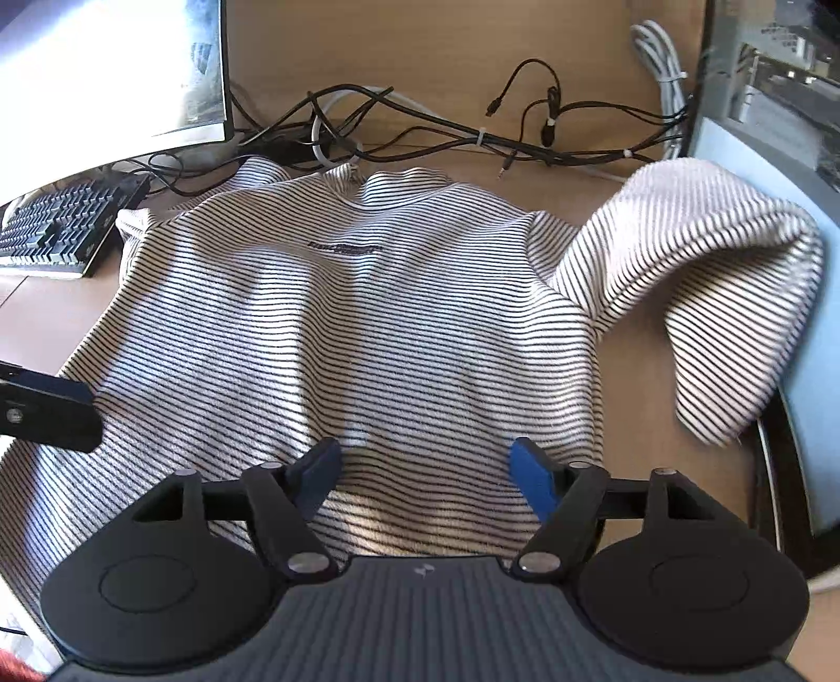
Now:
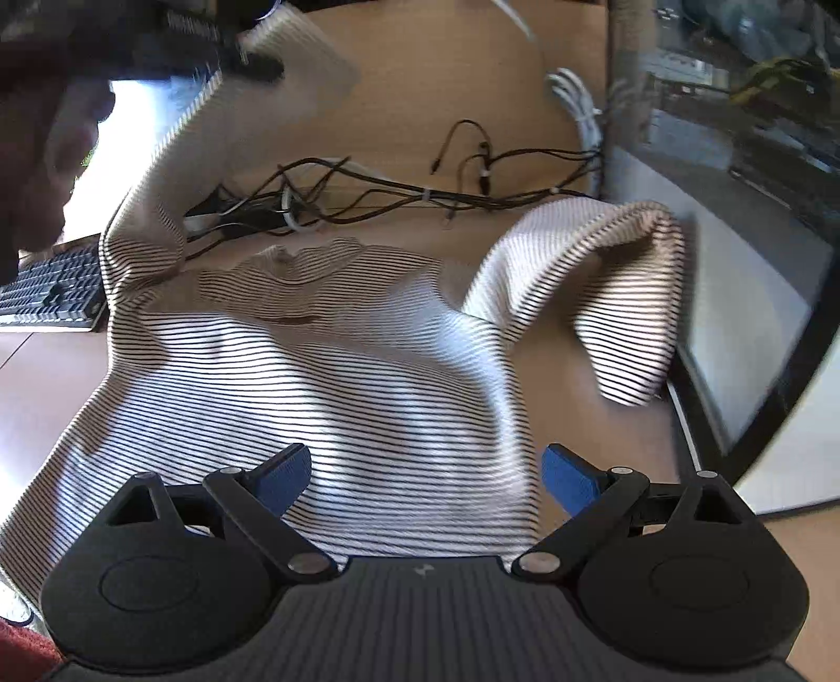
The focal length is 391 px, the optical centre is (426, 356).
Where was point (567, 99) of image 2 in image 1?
[652, 56]
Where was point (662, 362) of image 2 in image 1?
[760, 399]
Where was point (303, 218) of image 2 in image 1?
[333, 153]
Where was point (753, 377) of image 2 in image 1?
out of view
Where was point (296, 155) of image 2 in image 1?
[330, 80]
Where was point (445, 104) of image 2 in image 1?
[510, 39]
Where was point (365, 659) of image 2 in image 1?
on the gripper
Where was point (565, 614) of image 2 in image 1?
on the gripper
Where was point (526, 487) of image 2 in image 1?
hidden
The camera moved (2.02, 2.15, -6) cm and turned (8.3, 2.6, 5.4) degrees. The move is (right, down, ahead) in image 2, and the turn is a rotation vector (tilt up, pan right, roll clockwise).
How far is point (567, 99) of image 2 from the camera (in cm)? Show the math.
Same point in image 1: (652, 56)
Lens distortion: too large to triangulate
Estimated depth ≈ 35.6 cm
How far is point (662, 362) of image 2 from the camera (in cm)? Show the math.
Same point in image 1: (760, 399)
Lens distortion: too large to triangulate
Estimated depth ≈ 19.8 cm
